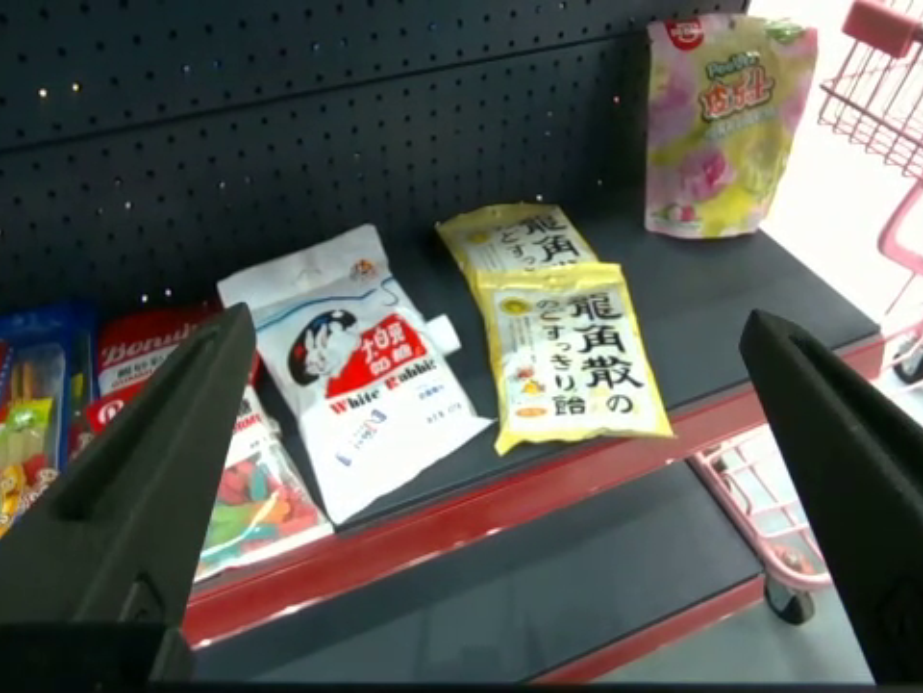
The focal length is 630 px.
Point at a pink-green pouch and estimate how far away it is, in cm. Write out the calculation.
Pixel: (725, 116)
Edge pixels: (646, 124), (796, 127)
Apparent span = sqrt((796 - 646)^2 + (127 - 124)^2) = 150 px
Real span ≈ 15.0 cm
Distance from the camera = focal length * real span / apparent span = 630 * 15.0 / 150 = 63.0 cm
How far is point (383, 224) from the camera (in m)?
0.62
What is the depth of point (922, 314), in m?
1.04
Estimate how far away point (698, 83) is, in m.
0.57
